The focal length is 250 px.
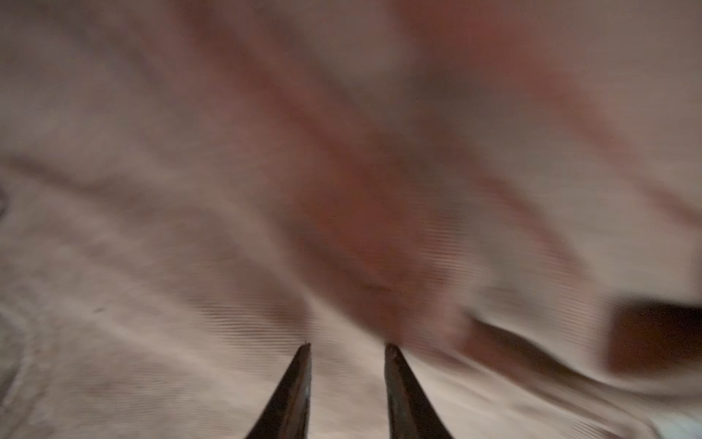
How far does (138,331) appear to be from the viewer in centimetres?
8.9

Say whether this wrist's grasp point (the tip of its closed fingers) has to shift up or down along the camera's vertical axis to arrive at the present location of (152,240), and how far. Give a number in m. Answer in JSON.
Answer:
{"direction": "up", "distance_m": 0.044}

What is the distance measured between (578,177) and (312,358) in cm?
11.2

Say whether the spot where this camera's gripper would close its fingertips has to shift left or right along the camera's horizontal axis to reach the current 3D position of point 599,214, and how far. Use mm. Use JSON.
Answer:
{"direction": "right", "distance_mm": 83}

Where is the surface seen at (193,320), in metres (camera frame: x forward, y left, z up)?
(0.090, 0.057, -0.035)

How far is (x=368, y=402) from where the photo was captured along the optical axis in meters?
0.112

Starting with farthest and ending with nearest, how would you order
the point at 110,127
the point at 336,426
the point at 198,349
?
1. the point at 336,426
2. the point at 198,349
3. the point at 110,127

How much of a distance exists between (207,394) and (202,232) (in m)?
0.070

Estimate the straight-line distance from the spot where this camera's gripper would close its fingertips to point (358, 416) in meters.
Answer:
0.042

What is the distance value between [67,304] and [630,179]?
0.606ft

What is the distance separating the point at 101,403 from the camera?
99mm

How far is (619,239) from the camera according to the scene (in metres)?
0.084

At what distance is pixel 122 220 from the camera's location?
3.00 inches

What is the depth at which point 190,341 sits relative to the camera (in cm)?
9.3

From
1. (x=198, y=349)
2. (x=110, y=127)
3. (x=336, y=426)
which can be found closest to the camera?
(x=110, y=127)

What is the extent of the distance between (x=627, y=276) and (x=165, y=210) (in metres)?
0.163

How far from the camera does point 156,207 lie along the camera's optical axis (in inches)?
3.01

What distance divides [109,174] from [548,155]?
0.430ft

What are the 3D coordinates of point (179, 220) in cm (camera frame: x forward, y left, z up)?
(7.9, 5.4, -0.1)

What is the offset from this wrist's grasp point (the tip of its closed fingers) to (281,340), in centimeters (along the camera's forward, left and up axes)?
(0.2, 2.5, 0.6)

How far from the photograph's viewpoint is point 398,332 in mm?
97

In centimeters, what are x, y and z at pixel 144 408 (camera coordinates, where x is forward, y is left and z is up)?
(10.3, 8.6, -7.4)

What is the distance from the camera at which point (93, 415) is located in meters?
0.101

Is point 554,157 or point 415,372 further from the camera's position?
point 415,372

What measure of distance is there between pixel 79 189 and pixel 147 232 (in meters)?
0.020

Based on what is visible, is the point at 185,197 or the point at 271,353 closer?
the point at 185,197
